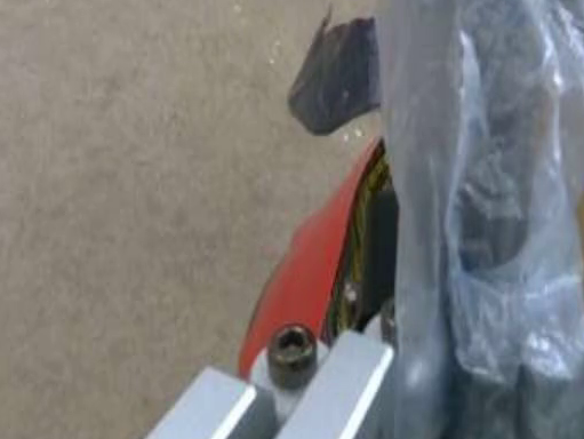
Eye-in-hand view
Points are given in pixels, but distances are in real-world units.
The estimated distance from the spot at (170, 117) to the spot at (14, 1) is 16.3 centimetres.
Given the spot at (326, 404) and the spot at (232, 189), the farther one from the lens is the spot at (232, 189).
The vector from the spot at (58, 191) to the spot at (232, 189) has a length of 14.2 centimetres.
